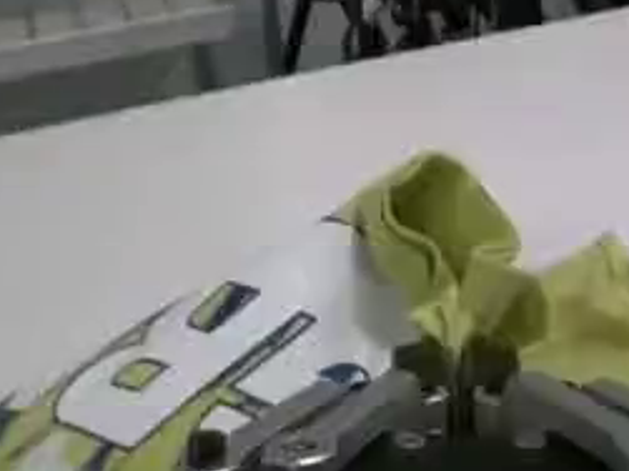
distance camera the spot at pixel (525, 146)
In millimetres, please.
493
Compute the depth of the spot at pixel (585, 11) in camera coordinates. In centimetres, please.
146.4
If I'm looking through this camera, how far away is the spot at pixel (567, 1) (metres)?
1.572
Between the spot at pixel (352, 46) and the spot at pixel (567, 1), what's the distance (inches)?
23.6
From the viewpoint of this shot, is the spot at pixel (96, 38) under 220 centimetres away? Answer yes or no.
yes
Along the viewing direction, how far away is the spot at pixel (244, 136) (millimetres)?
546
